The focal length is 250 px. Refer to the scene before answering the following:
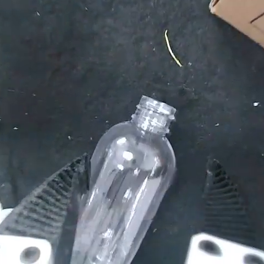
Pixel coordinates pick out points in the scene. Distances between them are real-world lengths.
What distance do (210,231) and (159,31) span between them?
0.10 metres

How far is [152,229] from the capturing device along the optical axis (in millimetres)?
157

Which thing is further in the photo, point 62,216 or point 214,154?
point 214,154

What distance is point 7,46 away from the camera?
5.78 inches

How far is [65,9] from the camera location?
139mm

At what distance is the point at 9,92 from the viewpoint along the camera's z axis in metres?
0.15

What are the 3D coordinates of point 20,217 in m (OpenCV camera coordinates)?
(-0.039, 0.030, 0.087)

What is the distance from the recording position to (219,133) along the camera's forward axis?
0.14 metres

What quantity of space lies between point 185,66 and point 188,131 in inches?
1.39

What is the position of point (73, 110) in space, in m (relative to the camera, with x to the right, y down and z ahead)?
(-0.035, -0.013, 0.149)

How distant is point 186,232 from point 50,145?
0.325 ft

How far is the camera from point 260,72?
0.13 m

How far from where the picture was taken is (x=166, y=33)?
0.444 ft

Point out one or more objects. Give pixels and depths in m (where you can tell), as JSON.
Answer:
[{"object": "cardboard box", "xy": [257, 24], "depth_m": 0.113}, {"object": "clear bottle", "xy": [125, 187]}, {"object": "short yellow thread", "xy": [170, 49]}]

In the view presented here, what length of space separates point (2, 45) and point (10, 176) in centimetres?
8.4

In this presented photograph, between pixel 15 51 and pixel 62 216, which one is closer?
pixel 62 216

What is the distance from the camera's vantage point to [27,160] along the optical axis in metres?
0.16
